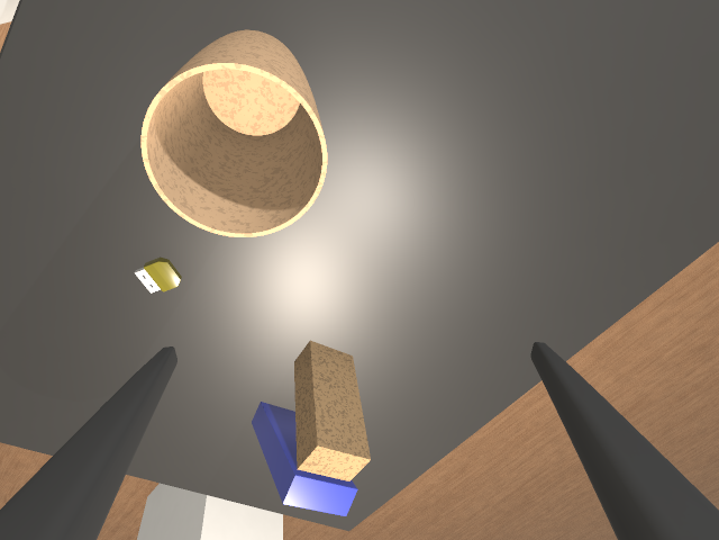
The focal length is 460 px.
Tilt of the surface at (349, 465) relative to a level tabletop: 0°
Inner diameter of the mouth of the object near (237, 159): 0.085 meters
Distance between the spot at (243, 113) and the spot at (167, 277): 0.174 meters
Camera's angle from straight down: 35°
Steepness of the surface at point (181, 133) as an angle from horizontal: 88°
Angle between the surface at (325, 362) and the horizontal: 90°
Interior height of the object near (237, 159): 0.149 meters
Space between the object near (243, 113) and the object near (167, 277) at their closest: 0.141 meters
